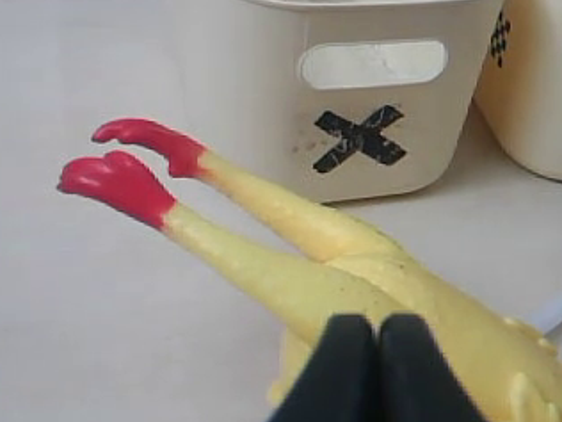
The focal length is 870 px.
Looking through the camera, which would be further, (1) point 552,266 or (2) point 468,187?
(2) point 468,187

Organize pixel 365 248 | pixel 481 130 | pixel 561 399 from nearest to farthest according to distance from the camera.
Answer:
pixel 561 399 → pixel 365 248 → pixel 481 130

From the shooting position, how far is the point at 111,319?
0.454 metres

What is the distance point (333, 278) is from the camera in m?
0.311

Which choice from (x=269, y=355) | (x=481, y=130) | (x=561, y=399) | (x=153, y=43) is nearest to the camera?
(x=561, y=399)

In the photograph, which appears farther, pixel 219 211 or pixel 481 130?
pixel 481 130

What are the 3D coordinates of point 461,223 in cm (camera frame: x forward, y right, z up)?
(52.2, 10.9, -0.8)

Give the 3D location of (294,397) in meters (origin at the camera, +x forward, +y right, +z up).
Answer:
(0.094, 0.002, -0.019)

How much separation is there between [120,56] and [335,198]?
0.206 m

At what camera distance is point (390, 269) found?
32.6cm

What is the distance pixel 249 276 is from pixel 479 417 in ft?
0.723

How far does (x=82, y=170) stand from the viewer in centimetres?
31.5

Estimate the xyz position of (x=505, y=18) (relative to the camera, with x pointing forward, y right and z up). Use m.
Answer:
(0.519, 0.137, 0.117)

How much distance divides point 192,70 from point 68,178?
0.206 metres

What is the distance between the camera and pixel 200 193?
0.525 metres

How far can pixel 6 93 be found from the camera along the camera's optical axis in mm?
582

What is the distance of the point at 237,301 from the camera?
18.36 inches

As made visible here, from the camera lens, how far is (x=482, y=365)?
1.037ft

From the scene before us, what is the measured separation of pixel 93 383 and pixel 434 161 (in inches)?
8.91

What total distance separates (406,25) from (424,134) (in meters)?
0.084

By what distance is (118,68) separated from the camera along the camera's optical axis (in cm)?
61.1

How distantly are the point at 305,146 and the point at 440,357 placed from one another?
377 mm
